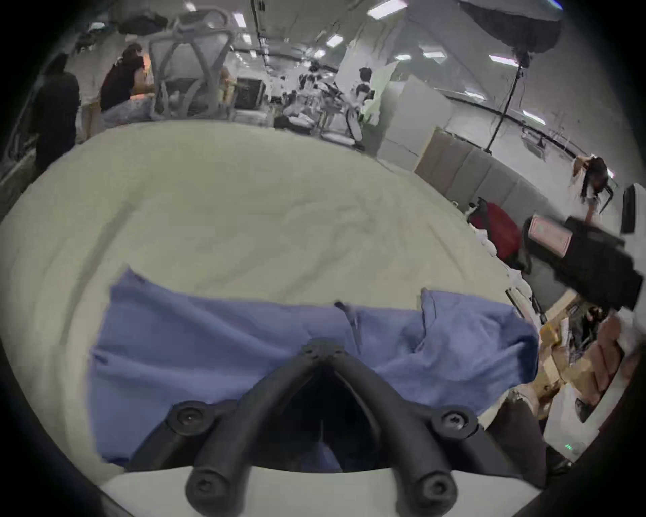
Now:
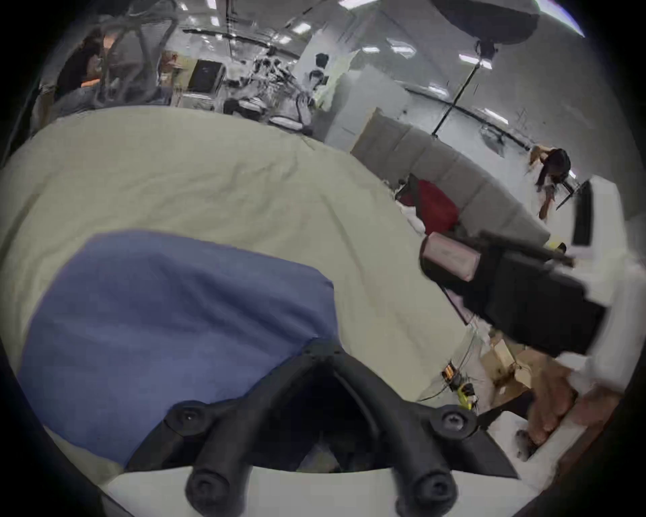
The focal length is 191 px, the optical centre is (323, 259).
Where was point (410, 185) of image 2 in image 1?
[480, 208]
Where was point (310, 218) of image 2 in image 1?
[433, 248]
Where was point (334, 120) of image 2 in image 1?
[384, 134]
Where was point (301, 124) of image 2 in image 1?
[353, 140]
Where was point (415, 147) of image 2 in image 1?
[479, 168]
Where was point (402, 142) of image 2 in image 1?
[467, 164]
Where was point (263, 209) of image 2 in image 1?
[405, 242]
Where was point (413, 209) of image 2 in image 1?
[484, 232]
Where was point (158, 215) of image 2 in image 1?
[340, 248]
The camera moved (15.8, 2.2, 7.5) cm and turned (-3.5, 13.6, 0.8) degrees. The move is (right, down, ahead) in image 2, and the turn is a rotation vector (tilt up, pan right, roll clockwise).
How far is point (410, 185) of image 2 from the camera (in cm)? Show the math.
In image 1: (480, 208)
Lens distortion: too large to triangulate
Depth ≈ 64.5 cm
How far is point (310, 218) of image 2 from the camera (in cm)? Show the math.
In image 1: (433, 248)
Lens distortion: too large to triangulate
Depth ≈ 31.9 cm
